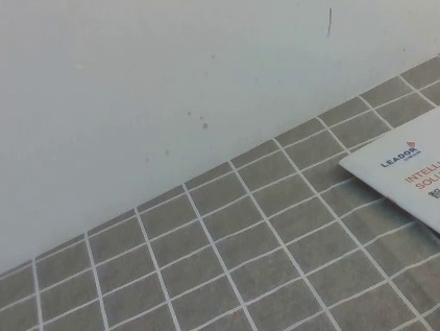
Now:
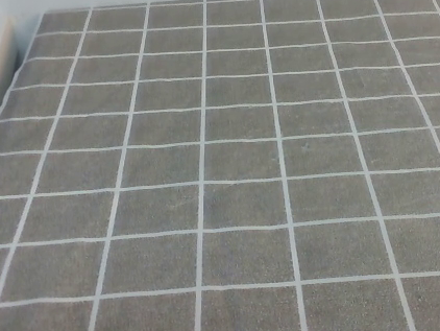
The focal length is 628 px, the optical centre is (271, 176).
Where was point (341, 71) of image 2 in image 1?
[231, 272]
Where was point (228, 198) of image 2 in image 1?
out of view
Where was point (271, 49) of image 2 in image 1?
[162, 270]
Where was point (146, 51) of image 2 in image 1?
[45, 319]
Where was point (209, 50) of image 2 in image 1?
[104, 294]
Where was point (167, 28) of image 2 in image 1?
[58, 283]
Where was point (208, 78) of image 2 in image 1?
[111, 330]
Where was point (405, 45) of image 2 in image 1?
[279, 220]
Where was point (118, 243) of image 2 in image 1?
out of view
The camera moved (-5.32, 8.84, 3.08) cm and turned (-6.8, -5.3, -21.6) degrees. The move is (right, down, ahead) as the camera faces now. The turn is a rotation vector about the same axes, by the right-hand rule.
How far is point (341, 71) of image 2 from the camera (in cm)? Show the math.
Match in image 1: (231, 272)
Lens distortion: small
With the camera's turn undone = (231, 272) rotated by (6.8, 5.3, 21.6) degrees = (270, 188)
Disparity in y = 188 - 71 = 117 px
Pixels from centre = 188 - 176 = 12 px
Depth = (focal length · move down - pixels from centre · move ahead) / disparity = (628 · 8.84 - 12 · 3.08) / 117 = (5551.52 - 36.96) / 117 = 5514.56 / 117 = 47.1 cm
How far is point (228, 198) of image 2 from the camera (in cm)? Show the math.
Match in image 1: out of view, so can't triangulate
Estimated depth ≈ 36.5 cm
